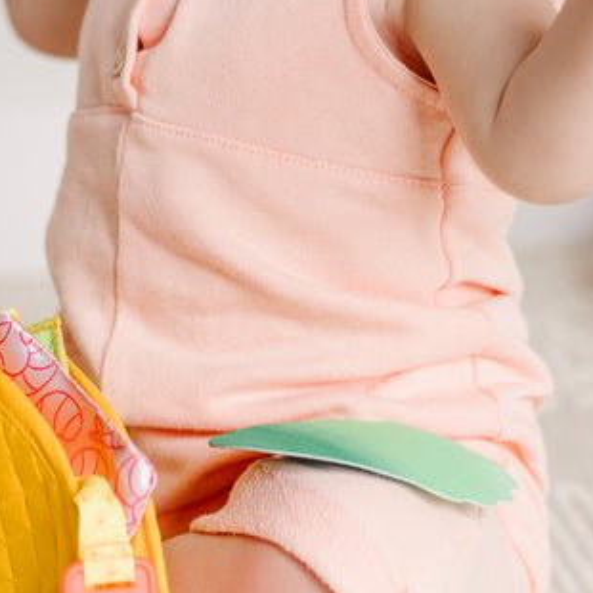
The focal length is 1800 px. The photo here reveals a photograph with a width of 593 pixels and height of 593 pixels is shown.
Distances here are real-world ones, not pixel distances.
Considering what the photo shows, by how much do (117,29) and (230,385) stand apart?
0.57 ft

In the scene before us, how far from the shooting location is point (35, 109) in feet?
4.48

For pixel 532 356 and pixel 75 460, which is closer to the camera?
pixel 75 460

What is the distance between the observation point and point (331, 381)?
791mm

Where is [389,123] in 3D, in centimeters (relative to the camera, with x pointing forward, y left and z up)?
(76, -4, 7)

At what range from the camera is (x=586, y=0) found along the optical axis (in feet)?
2.02

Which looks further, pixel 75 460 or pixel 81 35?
pixel 81 35

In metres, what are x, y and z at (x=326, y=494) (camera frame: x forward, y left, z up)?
(0.73, -0.01, -0.08)

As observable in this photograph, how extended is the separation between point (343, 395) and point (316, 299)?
0.14 feet

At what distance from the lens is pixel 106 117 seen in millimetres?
826

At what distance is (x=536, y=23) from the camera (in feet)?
2.22

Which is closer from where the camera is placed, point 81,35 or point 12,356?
point 12,356

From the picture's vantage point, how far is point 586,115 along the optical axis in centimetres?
63

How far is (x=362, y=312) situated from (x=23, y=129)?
2.11 ft

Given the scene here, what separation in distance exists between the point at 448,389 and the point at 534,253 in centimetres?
64

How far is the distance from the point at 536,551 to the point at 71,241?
26cm

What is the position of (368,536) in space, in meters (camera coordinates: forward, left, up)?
(0.72, -0.03, -0.09)

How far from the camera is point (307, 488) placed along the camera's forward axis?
0.73 m

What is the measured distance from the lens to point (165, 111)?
795 millimetres

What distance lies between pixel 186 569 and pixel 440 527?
11 centimetres

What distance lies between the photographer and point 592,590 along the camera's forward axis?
35.4 inches
